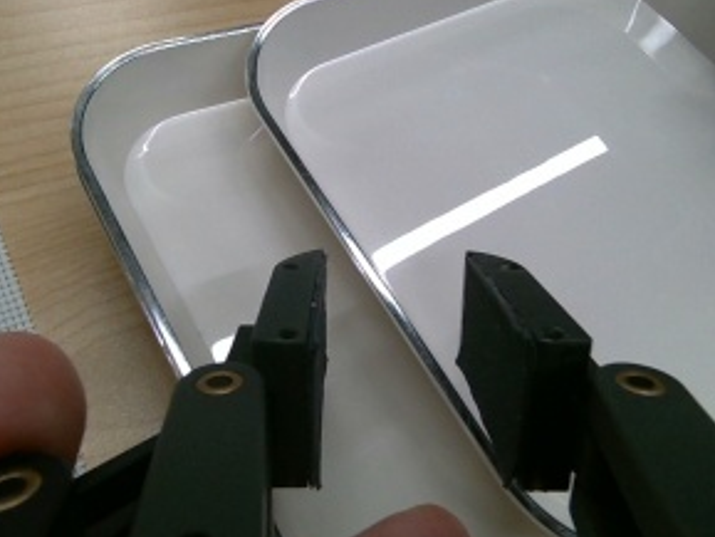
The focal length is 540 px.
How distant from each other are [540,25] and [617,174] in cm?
6.4

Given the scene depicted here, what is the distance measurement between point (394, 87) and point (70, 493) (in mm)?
144

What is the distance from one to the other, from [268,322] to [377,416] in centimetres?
5.4

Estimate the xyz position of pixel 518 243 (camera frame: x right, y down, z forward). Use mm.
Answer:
(44, -7, 149)

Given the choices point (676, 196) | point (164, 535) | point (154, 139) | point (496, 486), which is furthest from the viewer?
point (676, 196)

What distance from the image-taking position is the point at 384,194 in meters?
0.149

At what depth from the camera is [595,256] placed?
5.96 inches

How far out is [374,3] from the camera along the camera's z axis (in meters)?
0.164

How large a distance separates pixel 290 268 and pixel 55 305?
6.0cm

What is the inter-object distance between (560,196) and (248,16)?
0.119 m

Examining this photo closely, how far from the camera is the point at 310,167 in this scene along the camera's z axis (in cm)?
14.9

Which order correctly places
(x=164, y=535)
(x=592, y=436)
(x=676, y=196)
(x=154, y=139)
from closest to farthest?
(x=164, y=535) → (x=592, y=436) → (x=154, y=139) → (x=676, y=196)

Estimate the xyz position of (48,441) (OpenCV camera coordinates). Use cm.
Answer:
(-3.5, 2.0, 6.0)

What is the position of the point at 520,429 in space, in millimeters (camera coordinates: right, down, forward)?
(23, 22, 75)

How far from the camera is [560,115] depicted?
0.172 metres

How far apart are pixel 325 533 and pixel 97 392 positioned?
0.178ft

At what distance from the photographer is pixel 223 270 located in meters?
0.128

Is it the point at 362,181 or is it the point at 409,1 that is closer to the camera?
the point at 362,181

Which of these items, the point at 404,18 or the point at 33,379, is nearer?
the point at 33,379

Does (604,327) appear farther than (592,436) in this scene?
Yes

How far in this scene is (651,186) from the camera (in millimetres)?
165

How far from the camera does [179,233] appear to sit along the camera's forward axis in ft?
0.431

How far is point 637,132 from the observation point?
0.174 meters
